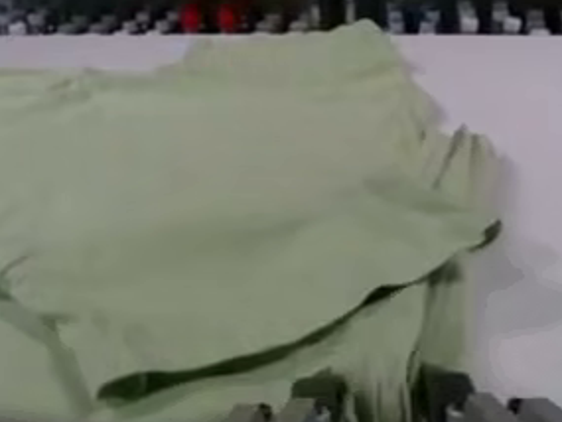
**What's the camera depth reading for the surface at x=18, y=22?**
1486 mm

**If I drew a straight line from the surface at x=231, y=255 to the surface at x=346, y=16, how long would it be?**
984 mm

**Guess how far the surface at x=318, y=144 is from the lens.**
401 mm

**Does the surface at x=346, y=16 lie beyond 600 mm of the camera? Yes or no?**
yes

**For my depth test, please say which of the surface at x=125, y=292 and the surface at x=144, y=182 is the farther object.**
the surface at x=144, y=182

